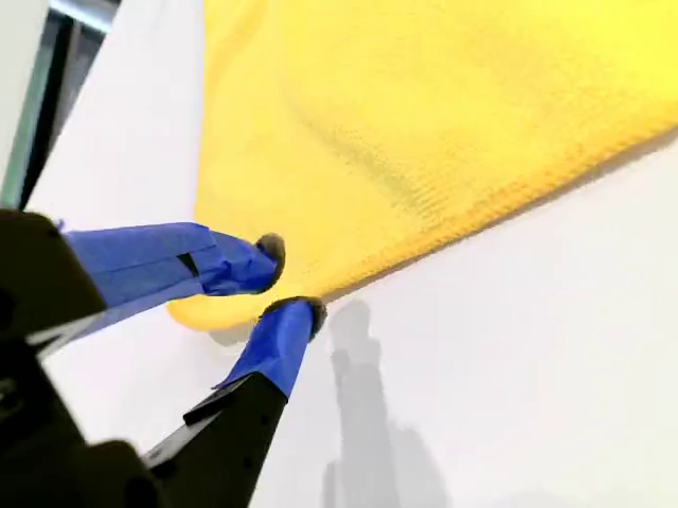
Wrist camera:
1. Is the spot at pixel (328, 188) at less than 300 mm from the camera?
yep
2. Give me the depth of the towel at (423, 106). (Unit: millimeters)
146 mm.
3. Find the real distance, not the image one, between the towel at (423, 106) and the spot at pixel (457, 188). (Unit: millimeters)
I get 32 mm.
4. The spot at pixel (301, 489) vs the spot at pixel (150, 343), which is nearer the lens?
The nearer one is the spot at pixel (301, 489).
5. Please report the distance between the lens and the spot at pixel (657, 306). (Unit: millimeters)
I'd estimate 93 mm.
